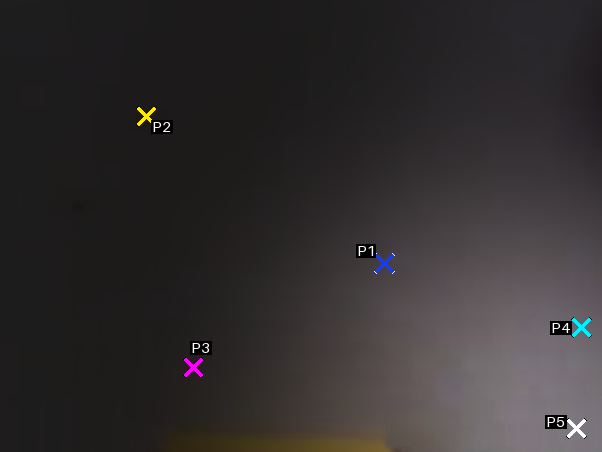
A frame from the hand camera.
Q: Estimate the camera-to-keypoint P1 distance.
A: approximately 0.080 meters
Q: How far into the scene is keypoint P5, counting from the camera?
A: approximately 0.087 meters
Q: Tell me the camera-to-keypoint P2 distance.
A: approximately 0.075 meters
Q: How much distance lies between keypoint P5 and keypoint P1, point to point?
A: approximately 0.037 meters
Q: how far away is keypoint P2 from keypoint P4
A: approximately 0.061 meters
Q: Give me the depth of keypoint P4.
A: approximately 0.083 meters
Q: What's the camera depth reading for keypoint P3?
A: approximately 0.086 meters
